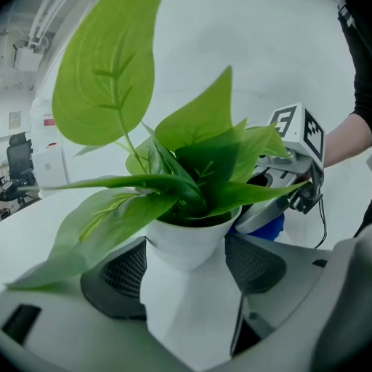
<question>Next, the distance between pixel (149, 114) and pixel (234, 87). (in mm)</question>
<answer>305 millimetres</answer>
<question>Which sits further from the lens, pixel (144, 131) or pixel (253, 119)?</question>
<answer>pixel (144, 131)</answer>
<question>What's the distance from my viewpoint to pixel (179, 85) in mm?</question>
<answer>287 millimetres</answer>
